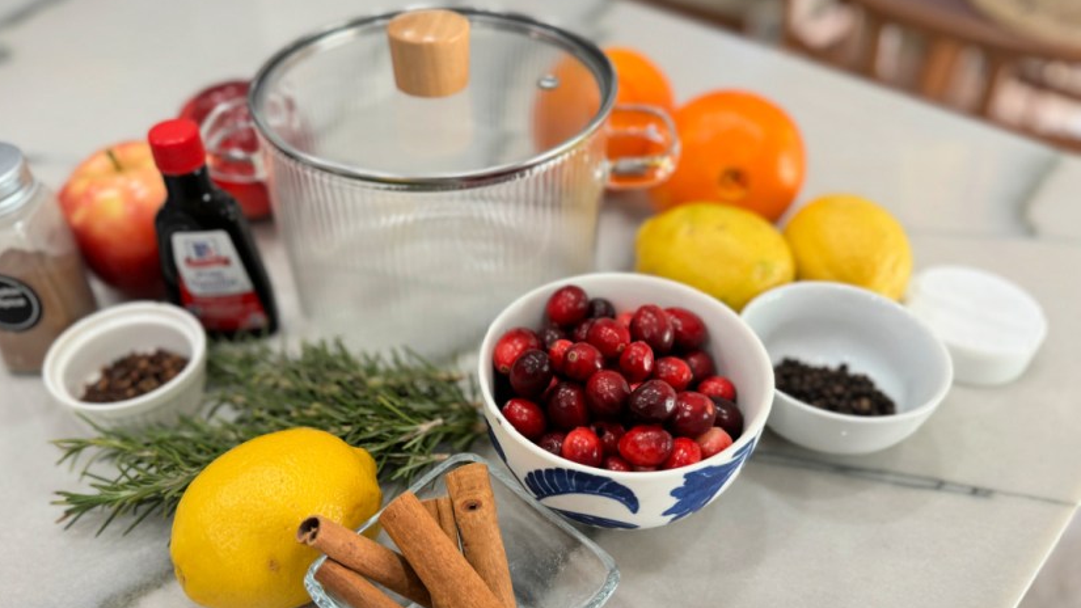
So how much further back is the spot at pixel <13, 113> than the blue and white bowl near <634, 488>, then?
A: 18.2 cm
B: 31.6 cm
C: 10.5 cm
B
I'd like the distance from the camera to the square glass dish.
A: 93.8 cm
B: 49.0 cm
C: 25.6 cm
B
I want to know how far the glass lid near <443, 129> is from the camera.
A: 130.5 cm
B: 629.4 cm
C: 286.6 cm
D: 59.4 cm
D
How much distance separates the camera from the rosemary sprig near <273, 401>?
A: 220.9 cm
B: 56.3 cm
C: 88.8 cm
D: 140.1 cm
B
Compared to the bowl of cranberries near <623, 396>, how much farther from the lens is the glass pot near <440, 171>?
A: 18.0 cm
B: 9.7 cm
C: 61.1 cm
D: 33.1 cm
B
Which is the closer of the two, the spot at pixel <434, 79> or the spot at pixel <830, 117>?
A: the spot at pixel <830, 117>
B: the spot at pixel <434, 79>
B
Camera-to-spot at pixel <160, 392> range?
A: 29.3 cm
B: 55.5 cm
B
